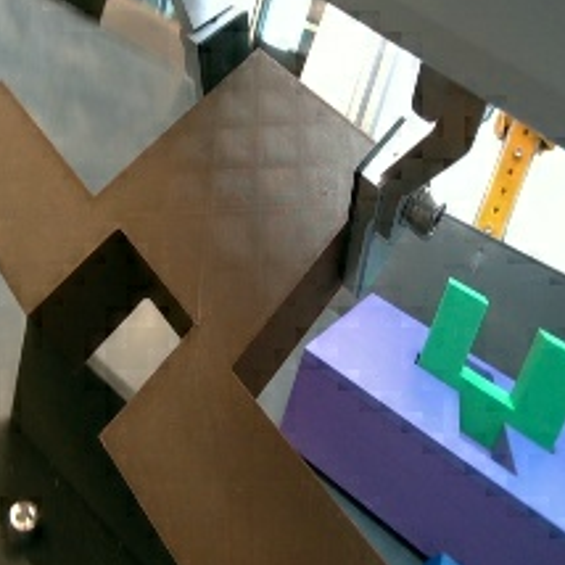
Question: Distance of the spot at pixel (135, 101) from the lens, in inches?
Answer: Approximately 19.4 in.

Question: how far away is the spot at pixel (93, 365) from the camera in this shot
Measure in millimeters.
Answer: 161 mm or so.

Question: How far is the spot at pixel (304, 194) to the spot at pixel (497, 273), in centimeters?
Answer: approx 45.9 cm

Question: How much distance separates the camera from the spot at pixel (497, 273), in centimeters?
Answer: Close to 50.8 cm.

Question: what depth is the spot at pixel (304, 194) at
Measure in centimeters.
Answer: About 12.6 cm.

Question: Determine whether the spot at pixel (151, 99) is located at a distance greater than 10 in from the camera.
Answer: Yep

